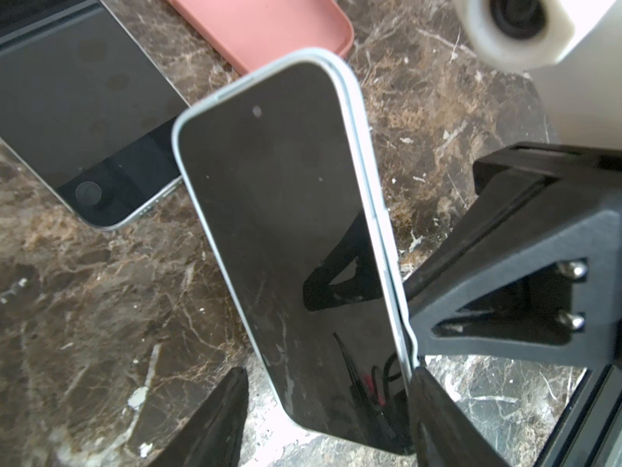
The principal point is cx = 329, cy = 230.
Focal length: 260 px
Q: What are the coordinates, in centimeters, of the bare dark phone in a camera-centered frame with axes x right, y down, z forward?
A: (-11.9, -5.3, 11.9)
